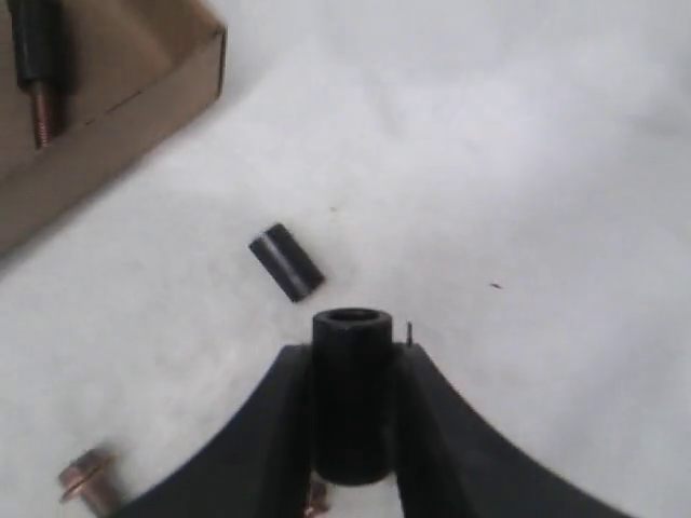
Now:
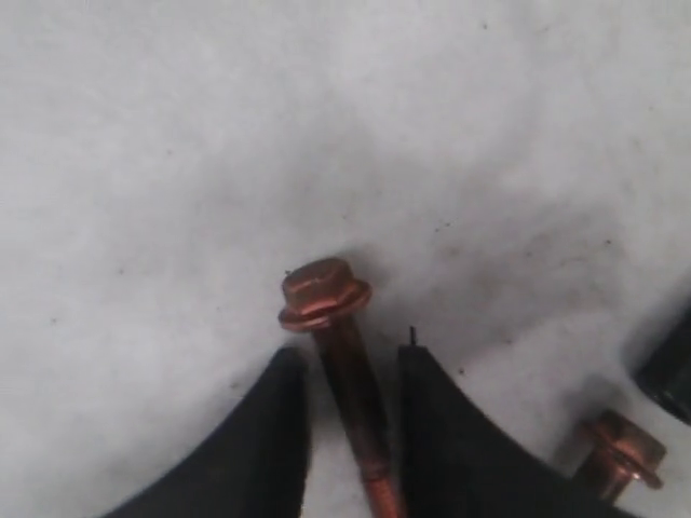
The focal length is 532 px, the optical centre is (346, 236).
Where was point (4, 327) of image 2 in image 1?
out of view
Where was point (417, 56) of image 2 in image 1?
[131, 316]
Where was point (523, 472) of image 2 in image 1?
on the gripper
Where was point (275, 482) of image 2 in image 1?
on the gripper
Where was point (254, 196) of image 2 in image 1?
[49, 432]
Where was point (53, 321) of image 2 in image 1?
out of view
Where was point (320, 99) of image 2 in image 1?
[77, 361]
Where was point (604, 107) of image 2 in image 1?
[254, 304]
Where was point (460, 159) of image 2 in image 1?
[176, 363]
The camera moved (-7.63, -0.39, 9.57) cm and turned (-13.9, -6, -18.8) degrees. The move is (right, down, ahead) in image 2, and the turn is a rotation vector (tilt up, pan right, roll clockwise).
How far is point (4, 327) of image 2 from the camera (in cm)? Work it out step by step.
Same point in image 1: out of view, so can't triangulate
Estimated depth: about 11.7 cm
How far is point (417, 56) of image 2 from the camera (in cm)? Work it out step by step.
Same point in image 1: (131, 316)
Lens distortion: small
Corrected for the turn = (131, 316) rotated by (13.9, 6, 18.8) degrees = (198, 125)
Parallax in x = 198 - 417 = -219 px
Pixels from centre = 198 - 346 = -148 px
Depth = (focal length * move right - pixels from centre * move ahead) / parallax = (532 * (-7.63) - (-148) * 9.57) / (-219) = (-4059.16 - (-1416.36)) / (-219) = -2642.8 / (-219) = 12.1 cm
